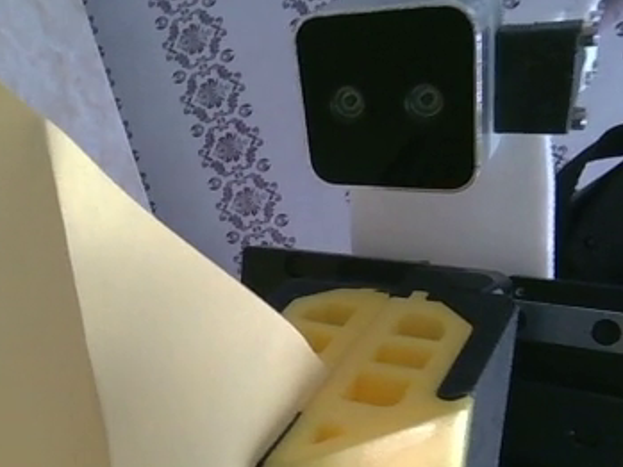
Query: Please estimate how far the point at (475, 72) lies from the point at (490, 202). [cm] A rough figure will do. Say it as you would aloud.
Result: Four centimetres
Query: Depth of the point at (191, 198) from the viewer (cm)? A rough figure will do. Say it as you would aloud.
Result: Seventy-five centimetres
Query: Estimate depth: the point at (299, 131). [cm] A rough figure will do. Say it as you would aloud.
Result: Seventy-three centimetres
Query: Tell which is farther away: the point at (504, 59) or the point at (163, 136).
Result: The point at (163, 136)
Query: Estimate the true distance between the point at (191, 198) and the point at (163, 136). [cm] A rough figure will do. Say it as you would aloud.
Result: Seven centimetres
